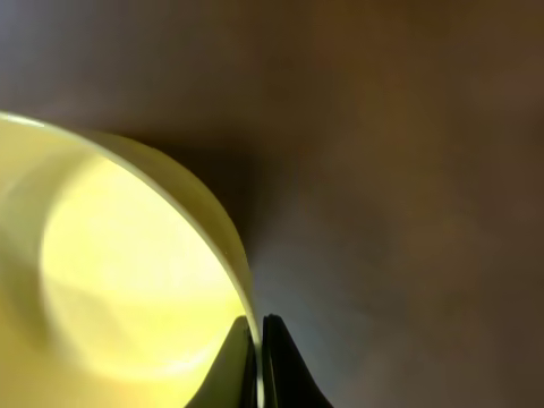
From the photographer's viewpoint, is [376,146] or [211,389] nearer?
[211,389]

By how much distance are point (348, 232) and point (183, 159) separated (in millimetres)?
65

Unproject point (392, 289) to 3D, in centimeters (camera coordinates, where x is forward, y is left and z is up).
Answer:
(14.7, -4.8, -3.4)

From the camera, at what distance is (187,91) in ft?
0.388

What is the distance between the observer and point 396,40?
0.383 ft

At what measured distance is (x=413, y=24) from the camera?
0.115m

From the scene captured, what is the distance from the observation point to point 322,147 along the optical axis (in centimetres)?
12.7

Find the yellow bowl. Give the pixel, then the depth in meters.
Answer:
(104,261), 0.131 meters

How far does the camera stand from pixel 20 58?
112 millimetres

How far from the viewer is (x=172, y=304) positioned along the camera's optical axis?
13.4cm

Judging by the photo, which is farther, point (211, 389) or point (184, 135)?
point (184, 135)

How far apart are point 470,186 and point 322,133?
0.058 metres

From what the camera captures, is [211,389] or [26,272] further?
[26,272]

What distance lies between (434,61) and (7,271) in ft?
0.530

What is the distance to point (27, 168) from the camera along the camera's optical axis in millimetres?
116

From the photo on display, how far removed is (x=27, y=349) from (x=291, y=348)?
0.359 ft

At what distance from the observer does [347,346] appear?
0.155 metres

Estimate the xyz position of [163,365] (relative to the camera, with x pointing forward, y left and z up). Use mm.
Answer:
(137, 41, -61)
